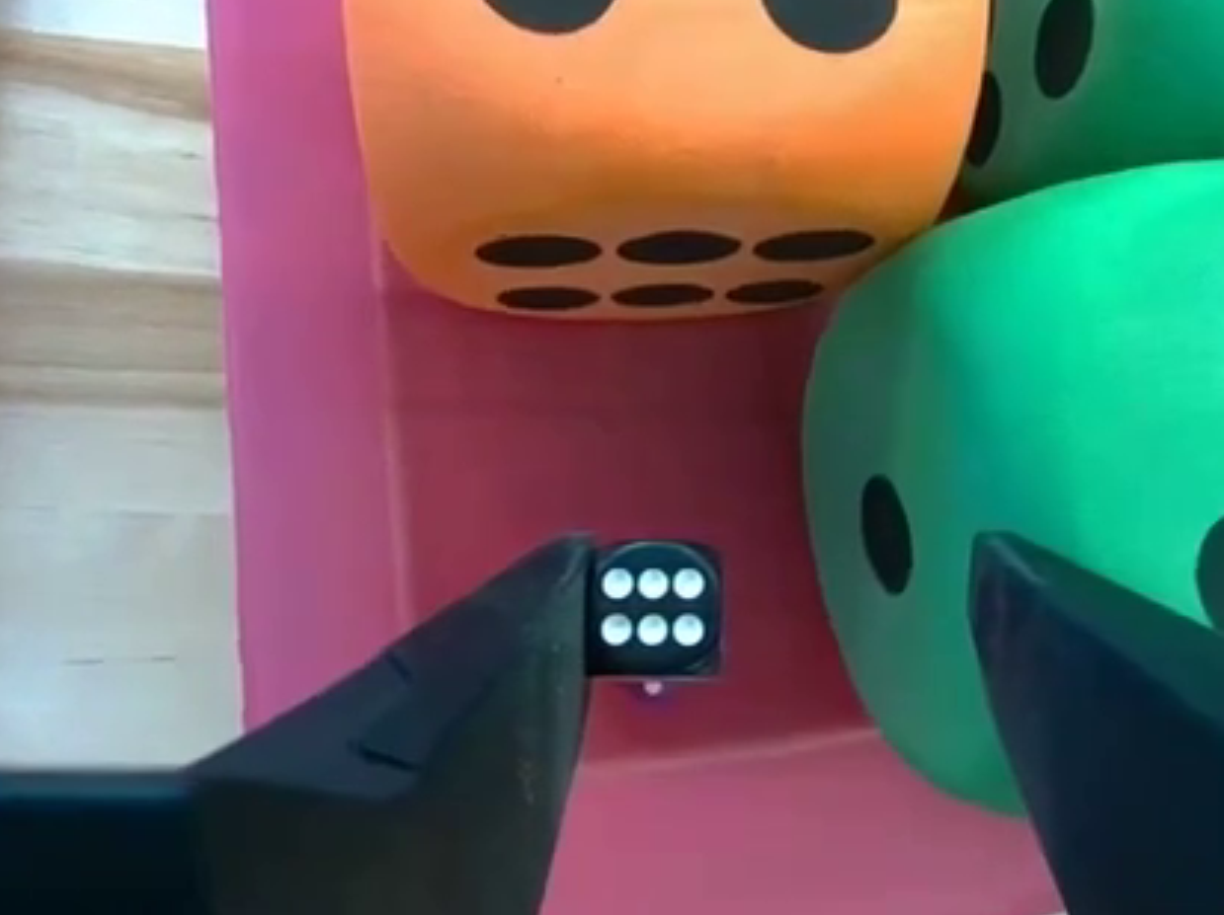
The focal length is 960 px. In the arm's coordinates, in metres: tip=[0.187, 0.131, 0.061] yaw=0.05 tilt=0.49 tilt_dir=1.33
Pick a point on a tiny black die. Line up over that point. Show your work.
Tiny black die: pixel (659, 608)
Where the gripper would land: (699, 544)
Offset right in the picture ≈ -0.016 m
Offset up in the picture ≈ -0.003 m
Picture right, in the arm's axes = (cos(yaw), sin(yaw)) = (cos(0.05), sin(0.05)) = (0.999, 0.050)
Picture up, in the arm's axes = (-sin(yaw), cos(yaw)) = (-0.050, 0.999)
Move = offset right × picture right + offset up × picture up = -0.016 × (0.999, 0.050) + (-0.003) × (-0.050, 0.999) = (-0.016, -0.004) m
Target = tip + move = (0.187, 0.131) + (-0.016, -0.004) = (0.171, 0.127) m
Length of the move = √((-0.016)² + (-0.004)²) = 0.016 m
Already lined up (within 0.02 m)? 0.016 < 0.02, so yes
